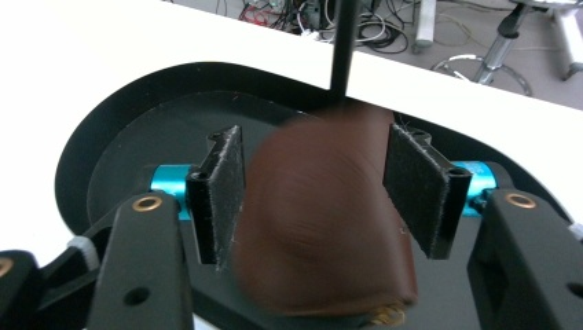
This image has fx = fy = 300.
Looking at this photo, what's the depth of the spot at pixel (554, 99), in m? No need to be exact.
That's 1.10 meters.

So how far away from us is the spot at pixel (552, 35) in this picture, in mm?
Approximately 1323 millimeters.

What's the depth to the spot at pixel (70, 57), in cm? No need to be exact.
Its depth is about 28 centimeters.

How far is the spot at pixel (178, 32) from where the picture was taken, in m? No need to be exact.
Somewhere near 0.30 meters.

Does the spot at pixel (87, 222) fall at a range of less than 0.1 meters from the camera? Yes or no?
No

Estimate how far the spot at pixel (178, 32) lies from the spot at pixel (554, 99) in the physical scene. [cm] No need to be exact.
~136 centimeters

